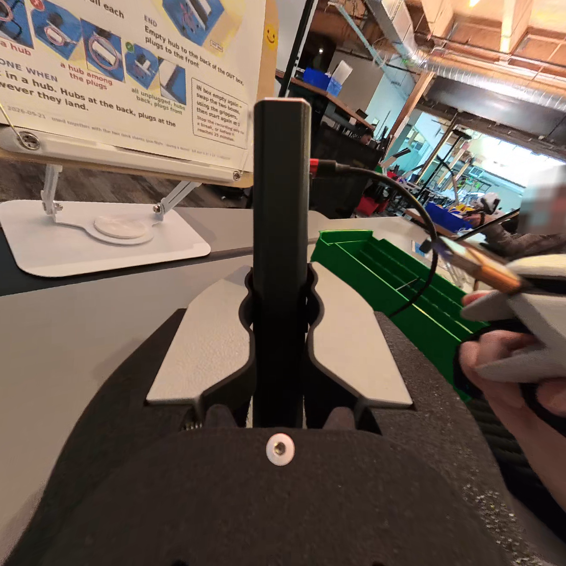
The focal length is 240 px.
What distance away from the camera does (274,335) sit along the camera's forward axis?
0.107 meters

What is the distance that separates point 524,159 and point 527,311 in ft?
23.860

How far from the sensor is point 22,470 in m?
0.145

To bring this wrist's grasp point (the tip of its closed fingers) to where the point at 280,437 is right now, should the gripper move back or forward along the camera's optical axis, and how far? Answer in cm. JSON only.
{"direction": "back", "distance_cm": 9.2}

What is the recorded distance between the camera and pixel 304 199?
10.1 cm

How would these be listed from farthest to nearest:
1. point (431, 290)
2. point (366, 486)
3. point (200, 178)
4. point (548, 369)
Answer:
point (431, 290) > point (200, 178) > point (548, 369) > point (366, 486)

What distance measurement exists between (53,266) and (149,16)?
258mm

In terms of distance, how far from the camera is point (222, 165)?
0.991 feet

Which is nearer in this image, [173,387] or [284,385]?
[173,387]

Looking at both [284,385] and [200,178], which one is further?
[200,178]

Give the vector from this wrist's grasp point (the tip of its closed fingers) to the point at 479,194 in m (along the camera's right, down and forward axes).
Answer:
(4.019, -1.801, 4.705)

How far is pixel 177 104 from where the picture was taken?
0.247m

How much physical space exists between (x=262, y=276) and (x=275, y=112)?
0.217ft

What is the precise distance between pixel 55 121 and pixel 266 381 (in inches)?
9.86

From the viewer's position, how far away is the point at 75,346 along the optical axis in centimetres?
21.0

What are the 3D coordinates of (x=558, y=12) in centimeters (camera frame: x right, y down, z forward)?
(393.3, -386.5, 339.4)

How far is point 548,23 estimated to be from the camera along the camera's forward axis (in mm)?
3643

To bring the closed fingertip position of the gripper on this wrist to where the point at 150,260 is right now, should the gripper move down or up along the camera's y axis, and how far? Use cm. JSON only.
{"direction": "up", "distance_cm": 2.2}

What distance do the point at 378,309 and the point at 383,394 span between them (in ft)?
0.979

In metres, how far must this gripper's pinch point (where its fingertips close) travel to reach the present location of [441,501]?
0.116

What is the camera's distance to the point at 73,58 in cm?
18.3

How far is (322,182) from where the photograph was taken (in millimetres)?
1594

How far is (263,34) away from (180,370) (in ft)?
1.330

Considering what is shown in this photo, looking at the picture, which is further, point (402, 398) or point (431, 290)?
point (431, 290)

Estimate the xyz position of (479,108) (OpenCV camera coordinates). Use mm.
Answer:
(3915, -3475, 4725)

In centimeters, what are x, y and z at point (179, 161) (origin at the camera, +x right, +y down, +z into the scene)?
(-11.4, -13.5, 26.3)

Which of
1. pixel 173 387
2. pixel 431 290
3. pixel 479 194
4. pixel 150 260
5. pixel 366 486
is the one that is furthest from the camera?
pixel 479 194
